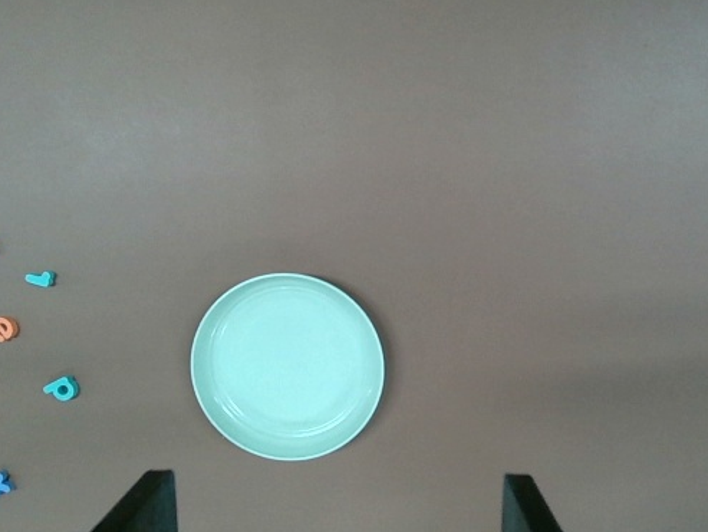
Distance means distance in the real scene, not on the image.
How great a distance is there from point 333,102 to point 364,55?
53 millimetres

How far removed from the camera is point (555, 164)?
0.542 m

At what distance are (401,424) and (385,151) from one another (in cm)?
28.6

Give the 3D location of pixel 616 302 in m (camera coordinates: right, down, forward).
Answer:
(0.269, 0.038, 0.553)

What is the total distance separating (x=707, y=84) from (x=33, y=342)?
0.740 m

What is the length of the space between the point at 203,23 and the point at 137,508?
0.526 metres

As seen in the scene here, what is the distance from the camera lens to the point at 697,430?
1.841ft

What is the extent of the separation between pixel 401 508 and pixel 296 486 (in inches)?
4.65

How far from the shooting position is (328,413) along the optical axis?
587 mm

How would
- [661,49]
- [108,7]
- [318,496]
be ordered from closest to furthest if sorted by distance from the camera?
[661,49] → [108,7] → [318,496]

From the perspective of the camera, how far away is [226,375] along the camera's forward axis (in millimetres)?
591

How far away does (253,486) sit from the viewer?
61.3 centimetres

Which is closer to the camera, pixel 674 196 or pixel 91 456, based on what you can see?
pixel 674 196

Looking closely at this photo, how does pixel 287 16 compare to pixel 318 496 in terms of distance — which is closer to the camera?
pixel 287 16

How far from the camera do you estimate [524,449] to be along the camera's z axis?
58.0cm

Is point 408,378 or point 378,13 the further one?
point 408,378

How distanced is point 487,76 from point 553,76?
0.064 meters

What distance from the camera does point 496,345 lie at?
56.9cm

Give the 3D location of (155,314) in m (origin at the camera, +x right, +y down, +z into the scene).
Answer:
(-0.210, 0.051, 0.598)

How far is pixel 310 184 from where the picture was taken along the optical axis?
56.5 centimetres

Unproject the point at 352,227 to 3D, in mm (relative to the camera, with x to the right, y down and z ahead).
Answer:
(-1, -38, 567)

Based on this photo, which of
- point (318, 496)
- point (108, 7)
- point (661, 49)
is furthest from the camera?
point (318, 496)

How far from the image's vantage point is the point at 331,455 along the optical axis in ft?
1.969
